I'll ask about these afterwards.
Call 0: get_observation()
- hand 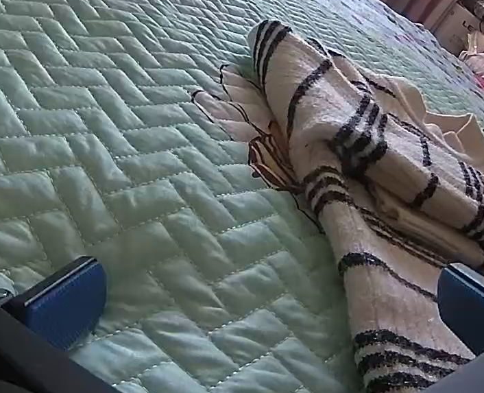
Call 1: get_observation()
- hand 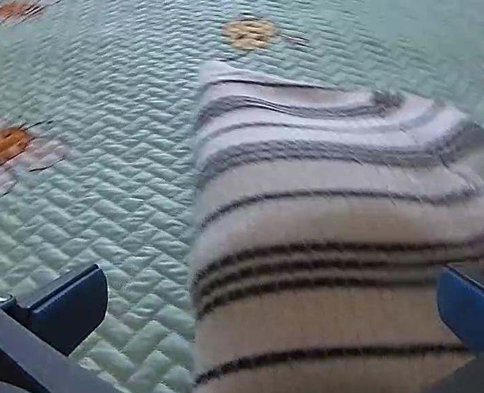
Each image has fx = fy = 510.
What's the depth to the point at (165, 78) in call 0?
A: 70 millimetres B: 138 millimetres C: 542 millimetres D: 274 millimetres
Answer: D
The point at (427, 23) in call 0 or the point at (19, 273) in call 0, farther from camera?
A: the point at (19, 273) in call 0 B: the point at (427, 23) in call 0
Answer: B
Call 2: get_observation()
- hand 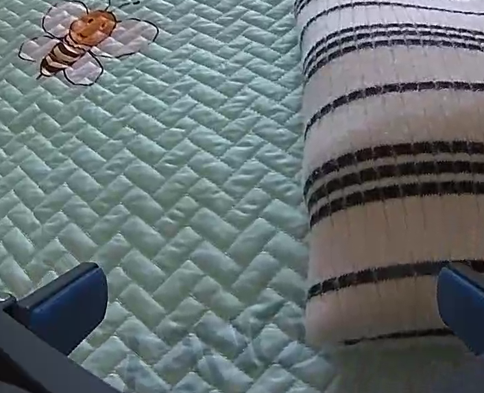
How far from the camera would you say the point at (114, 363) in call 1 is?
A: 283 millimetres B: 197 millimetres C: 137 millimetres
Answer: A
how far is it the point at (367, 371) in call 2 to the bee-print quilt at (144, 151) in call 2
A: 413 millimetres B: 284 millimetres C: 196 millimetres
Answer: C
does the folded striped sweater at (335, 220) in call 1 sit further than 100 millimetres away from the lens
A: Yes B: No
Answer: A
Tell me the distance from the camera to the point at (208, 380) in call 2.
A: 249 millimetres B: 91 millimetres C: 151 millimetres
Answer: A
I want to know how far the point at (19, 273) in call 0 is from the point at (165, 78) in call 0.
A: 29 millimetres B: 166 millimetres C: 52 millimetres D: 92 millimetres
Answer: B
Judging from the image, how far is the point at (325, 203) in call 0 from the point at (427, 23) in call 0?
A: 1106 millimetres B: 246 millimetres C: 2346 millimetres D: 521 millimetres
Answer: C
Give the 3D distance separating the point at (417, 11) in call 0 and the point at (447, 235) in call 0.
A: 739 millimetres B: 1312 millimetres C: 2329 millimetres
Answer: C
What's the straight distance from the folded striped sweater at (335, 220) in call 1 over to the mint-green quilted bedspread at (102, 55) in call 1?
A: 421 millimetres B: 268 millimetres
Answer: A
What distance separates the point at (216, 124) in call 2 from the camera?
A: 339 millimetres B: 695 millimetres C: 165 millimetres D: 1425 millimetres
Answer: A
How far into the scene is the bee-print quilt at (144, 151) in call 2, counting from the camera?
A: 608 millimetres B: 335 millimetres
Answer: B
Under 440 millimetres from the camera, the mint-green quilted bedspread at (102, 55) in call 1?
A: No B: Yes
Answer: A
